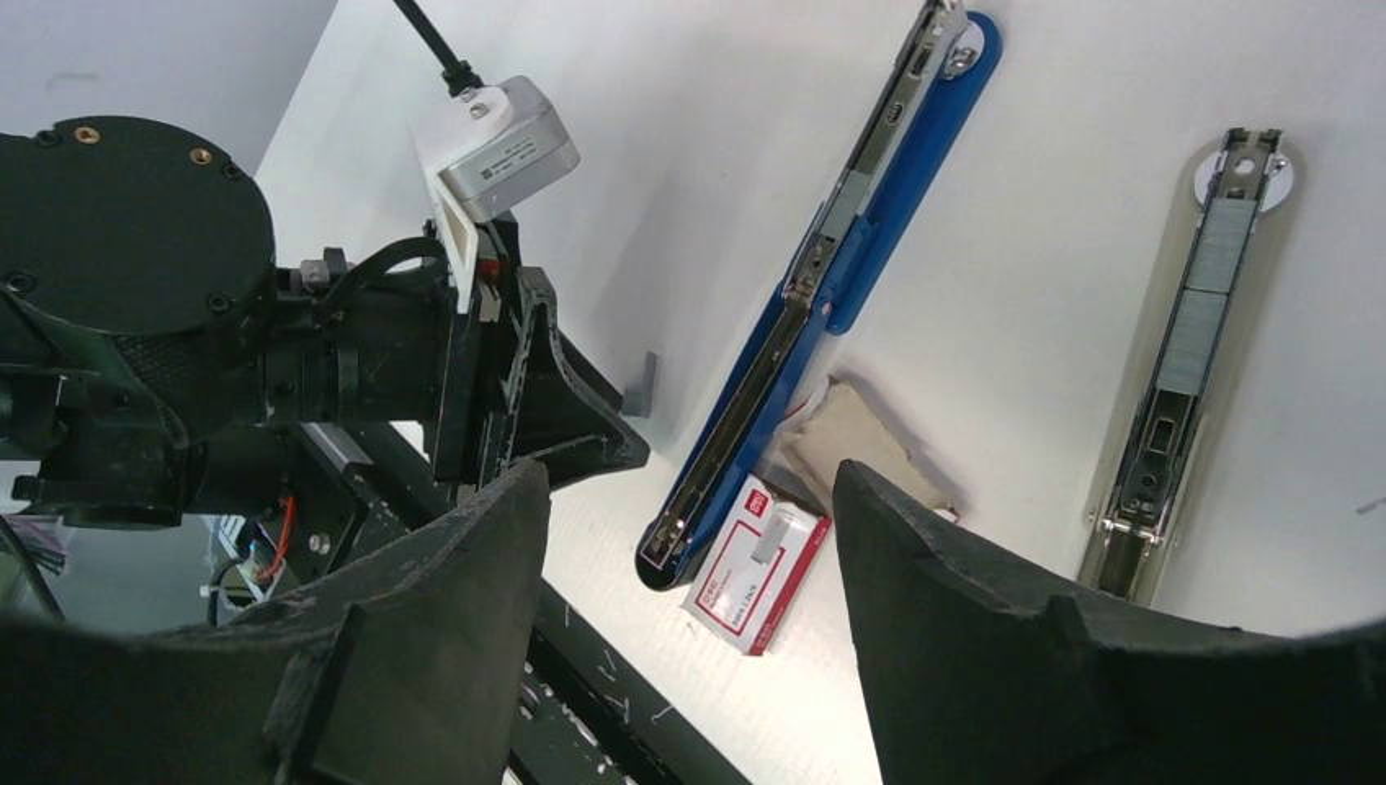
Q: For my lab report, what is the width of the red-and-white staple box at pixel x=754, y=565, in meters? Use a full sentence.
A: The real-world width of the red-and-white staple box at pixel x=754, y=565 is close to 0.040 m.
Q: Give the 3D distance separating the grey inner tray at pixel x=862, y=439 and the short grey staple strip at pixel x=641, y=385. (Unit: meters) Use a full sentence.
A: The estimated distance from the short grey staple strip at pixel x=641, y=385 to the grey inner tray at pixel x=862, y=439 is 0.121 m.
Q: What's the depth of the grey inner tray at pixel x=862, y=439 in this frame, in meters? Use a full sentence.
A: The distance between the lens and the grey inner tray at pixel x=862, y=439 is 0.300 m.
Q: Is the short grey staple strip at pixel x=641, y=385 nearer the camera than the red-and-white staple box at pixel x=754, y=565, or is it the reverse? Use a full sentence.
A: In the depth comparison of the short grey staple strip at pixel x=641, y=385 and the red-and-white staple box at pixel x=754, y=565, the closer one is the red-and-white staple box.
